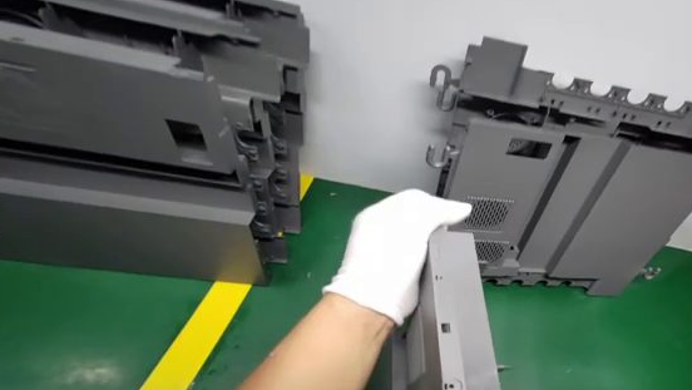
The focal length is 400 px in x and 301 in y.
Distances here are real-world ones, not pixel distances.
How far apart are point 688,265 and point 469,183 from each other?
2.121ft

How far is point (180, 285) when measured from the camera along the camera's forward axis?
0.684 metres

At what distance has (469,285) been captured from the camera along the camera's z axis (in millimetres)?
237

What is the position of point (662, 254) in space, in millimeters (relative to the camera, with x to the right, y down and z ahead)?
(692, 150, 731)

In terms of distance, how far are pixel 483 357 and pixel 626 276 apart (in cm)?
57.1

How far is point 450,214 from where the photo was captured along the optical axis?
0.951ft

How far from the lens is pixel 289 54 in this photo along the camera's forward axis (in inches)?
23.53

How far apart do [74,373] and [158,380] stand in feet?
0.353

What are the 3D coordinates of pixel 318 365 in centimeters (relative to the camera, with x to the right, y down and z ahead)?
(-2.1, 13.5, 23.6)

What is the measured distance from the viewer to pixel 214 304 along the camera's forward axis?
0.643 metres

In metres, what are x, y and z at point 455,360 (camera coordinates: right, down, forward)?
(0.055, 0.120, 0.197)

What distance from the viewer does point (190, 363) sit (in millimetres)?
564

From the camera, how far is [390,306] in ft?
0.884

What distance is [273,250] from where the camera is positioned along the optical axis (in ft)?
2.253

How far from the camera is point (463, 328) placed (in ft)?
0.700
